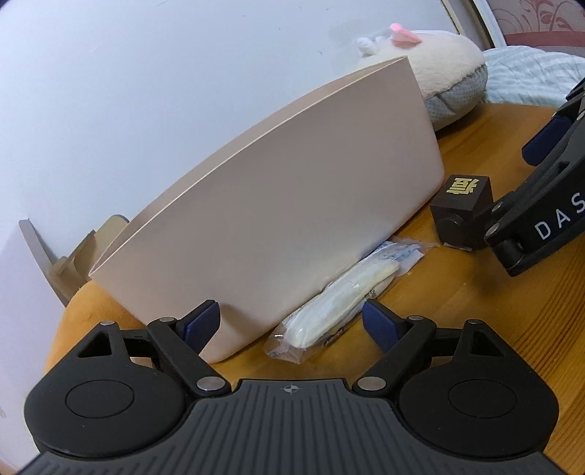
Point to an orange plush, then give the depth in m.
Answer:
[91, 303], 0.184 m

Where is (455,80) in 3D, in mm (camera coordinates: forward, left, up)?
(223, -179, 176)

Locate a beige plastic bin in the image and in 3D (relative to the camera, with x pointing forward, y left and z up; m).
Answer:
(278, 204), at (0.151, 0.008, 0.020)

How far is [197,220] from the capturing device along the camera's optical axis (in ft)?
0.452

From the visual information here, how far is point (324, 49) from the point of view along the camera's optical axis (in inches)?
17.77

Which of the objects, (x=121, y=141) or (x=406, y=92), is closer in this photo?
(x=406, y=92)

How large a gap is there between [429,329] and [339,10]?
0.629m

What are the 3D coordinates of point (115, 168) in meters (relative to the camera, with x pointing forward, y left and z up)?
(0.417, 0.326, 0.133)

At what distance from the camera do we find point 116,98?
373 mm

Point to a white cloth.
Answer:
[336, 303]

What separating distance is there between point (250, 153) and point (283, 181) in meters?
0.024

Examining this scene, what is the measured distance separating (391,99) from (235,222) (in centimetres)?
12.7

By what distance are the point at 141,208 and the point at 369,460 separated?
525 millimetres

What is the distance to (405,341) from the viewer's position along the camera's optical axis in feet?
0.267

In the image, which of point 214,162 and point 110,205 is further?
point 110,205

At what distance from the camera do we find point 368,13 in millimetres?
441

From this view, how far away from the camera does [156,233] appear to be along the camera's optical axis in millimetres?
133

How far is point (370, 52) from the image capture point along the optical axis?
282 mm

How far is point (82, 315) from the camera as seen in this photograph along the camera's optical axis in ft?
0.566

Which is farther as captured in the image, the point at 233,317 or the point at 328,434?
the point at 233,317
